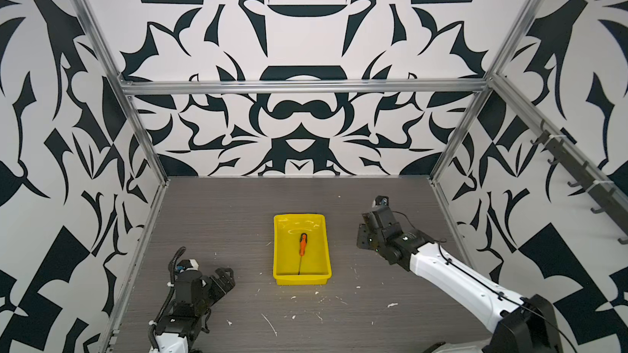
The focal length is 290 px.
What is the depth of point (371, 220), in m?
0.669
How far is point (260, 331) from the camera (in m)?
0.844
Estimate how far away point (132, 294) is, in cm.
92.3
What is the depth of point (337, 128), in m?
1.113
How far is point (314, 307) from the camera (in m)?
0.878
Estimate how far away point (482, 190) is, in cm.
99.3
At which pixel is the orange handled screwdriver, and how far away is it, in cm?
(303, 239), 100.7 cm
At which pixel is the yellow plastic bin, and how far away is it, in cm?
(301, 256), 98.3 cm
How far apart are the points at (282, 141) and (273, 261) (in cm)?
50.1
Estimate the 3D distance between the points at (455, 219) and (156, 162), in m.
1.238
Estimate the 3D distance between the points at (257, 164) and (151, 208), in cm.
48.0
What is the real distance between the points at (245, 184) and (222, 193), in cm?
10.5
